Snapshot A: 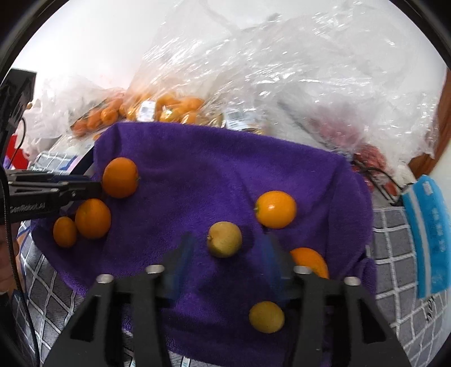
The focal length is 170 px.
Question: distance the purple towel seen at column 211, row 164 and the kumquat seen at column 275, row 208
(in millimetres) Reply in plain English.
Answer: Straight-line distance, the purple towel seen at column 211, row 164 to the kumquat seen at column 275, row 208: 95 millimetres.

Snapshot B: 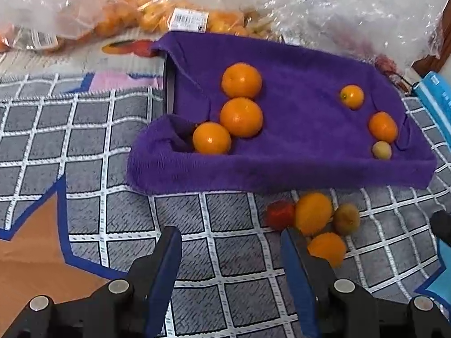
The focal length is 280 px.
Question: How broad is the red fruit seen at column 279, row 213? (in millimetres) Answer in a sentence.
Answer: The red fruit seen at column 279, row 213 is approximately 24 millimetres in width.

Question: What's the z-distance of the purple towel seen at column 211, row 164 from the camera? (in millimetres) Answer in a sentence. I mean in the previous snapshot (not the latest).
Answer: The depth of the purple towel seen at column 211, row 164 is 196 millimetres.

